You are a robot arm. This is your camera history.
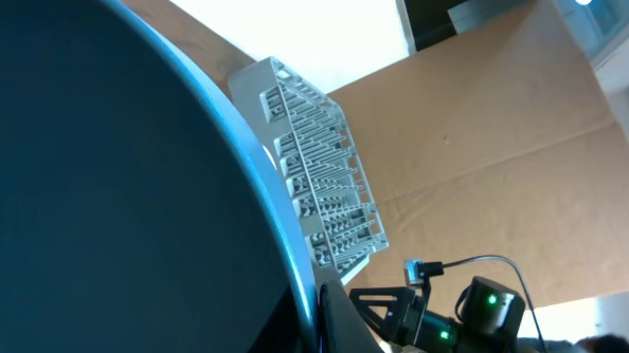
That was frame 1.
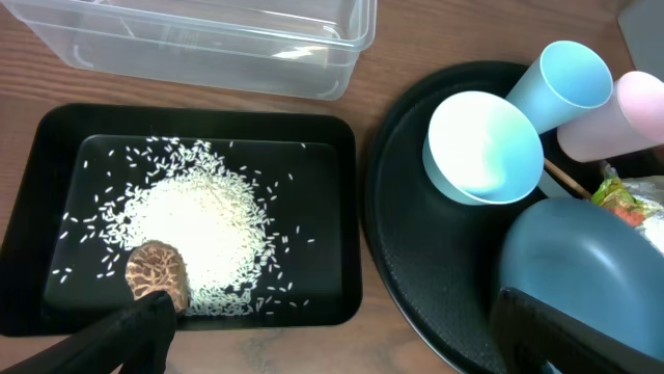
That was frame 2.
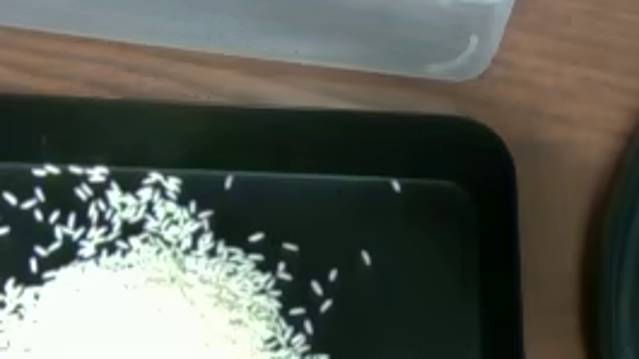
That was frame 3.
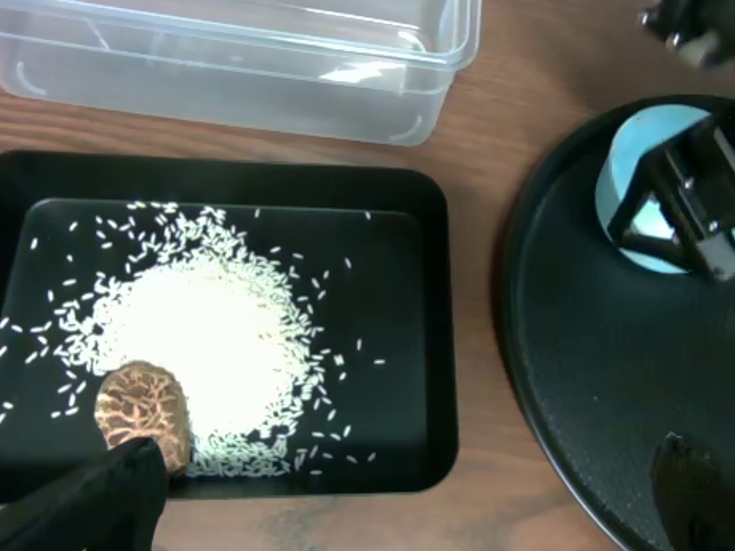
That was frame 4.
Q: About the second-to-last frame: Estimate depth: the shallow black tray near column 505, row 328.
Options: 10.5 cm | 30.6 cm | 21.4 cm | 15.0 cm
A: 30.6 cm
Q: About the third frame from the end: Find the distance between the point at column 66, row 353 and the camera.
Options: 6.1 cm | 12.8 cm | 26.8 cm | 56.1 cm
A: 6.1 cm
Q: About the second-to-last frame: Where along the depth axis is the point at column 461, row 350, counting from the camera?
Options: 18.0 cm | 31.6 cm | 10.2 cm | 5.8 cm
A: 31.6 cm
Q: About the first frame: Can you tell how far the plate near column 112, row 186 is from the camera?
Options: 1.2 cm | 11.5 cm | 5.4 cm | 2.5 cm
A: 11.5 cm
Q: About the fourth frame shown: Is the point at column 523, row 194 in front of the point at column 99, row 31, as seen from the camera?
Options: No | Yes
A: No
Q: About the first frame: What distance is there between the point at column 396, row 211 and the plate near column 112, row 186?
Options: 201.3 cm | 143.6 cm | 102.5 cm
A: 102.5 cm
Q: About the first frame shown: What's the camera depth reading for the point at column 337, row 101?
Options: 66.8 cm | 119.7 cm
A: 119.7 cm
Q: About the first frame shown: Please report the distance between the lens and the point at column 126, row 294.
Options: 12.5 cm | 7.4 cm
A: 12.5 cm
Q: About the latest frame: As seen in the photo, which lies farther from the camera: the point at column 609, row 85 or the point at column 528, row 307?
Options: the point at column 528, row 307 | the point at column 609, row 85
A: the point at column 609, row 85
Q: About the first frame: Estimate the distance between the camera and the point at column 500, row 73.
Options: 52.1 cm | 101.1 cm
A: 101.1 cm
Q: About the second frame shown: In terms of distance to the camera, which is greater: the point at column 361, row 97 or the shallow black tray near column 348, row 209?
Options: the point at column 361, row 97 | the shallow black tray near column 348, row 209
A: the point at column 361, row 97
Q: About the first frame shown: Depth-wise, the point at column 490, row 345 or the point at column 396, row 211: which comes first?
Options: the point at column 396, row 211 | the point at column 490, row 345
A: the point at column 490, row 345
